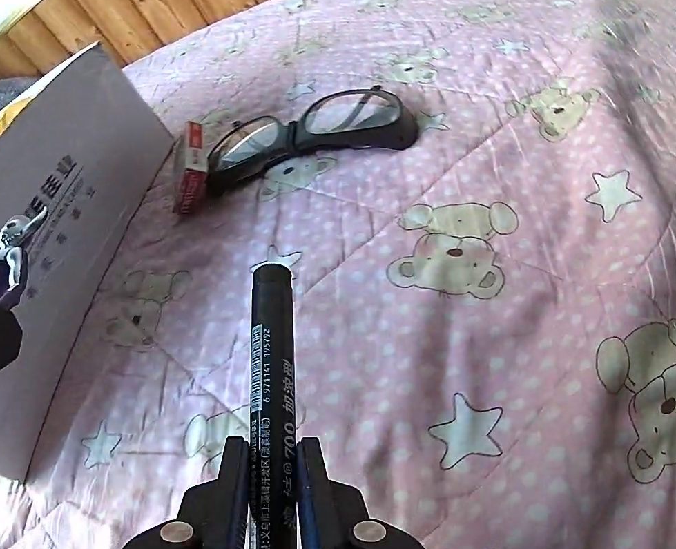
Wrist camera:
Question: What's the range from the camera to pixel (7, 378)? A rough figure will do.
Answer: 18 centimetres

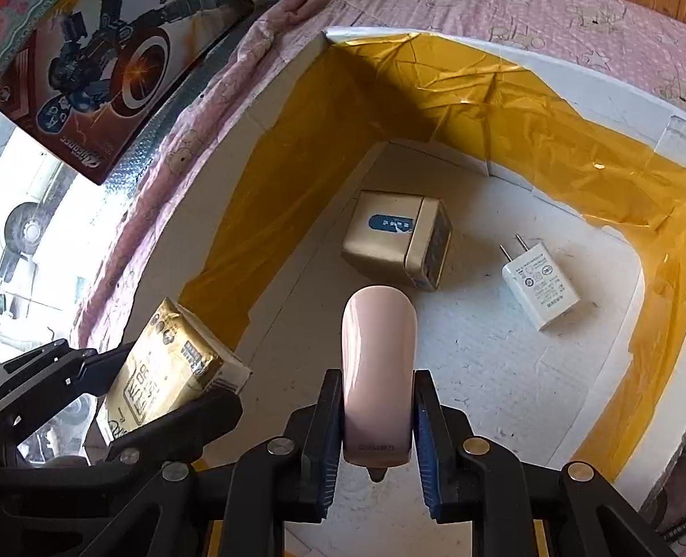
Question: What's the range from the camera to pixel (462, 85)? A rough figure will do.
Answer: 15 centimetres

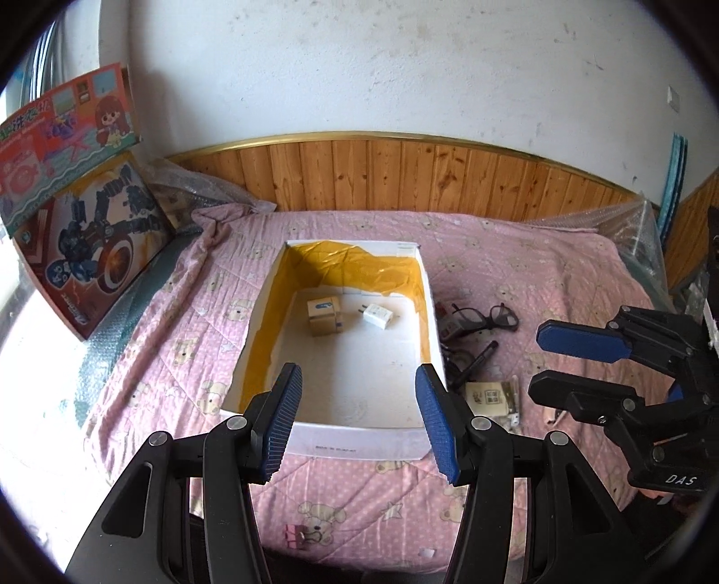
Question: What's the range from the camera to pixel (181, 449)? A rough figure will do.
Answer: 6 centimetres

